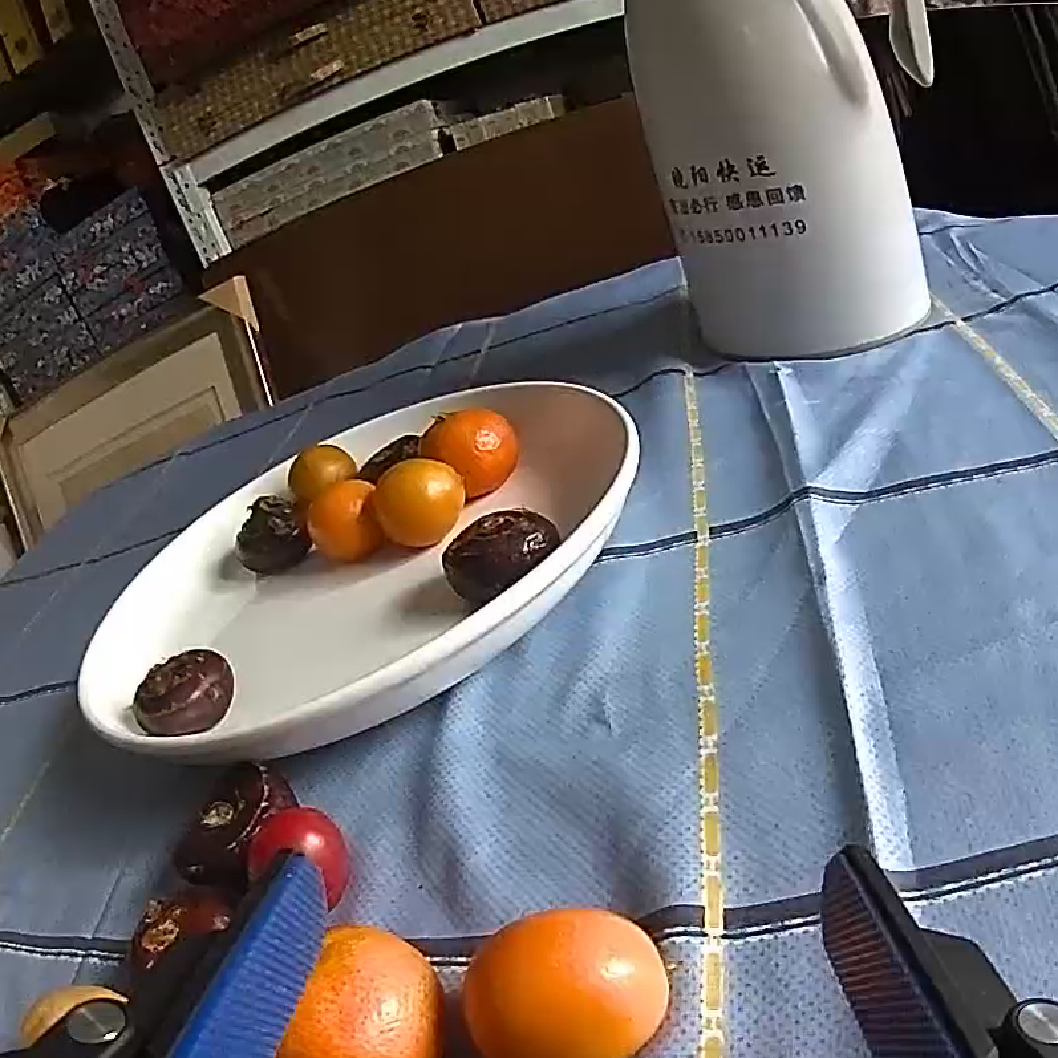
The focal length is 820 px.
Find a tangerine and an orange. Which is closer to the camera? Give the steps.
Tangerine: pixel (471, 438), depth ≈ 35.1 cm
Orange: pixel (567, 990), depth ≈ 14.4 cm
Depths: 14.4 < 35.1
Answer: orange
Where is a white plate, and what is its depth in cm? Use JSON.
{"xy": [331, 648], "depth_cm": 31.0}
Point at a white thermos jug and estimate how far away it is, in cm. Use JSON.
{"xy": [752, 73], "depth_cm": 31.9}
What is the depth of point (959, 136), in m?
1.823
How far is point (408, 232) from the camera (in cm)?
112.3
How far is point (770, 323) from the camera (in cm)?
40.1
